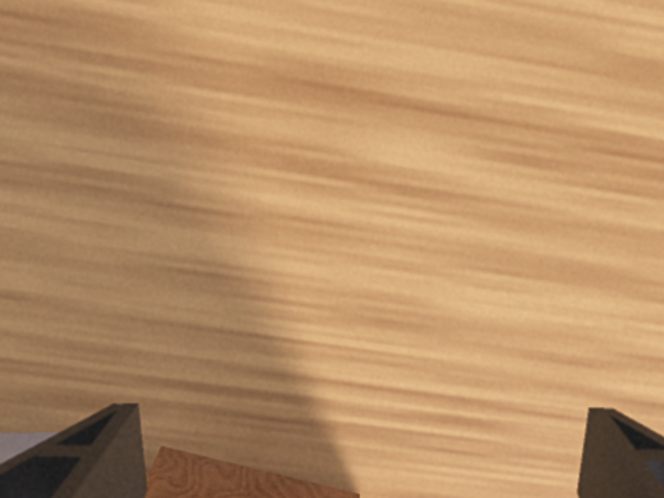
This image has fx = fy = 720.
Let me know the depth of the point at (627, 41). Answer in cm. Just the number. 17.7
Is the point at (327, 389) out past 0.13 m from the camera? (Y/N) Y.
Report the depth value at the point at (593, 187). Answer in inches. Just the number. 7.4
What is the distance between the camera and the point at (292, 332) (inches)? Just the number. 8.1
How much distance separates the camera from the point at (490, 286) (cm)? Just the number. 19.9
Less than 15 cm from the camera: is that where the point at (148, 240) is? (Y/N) N.
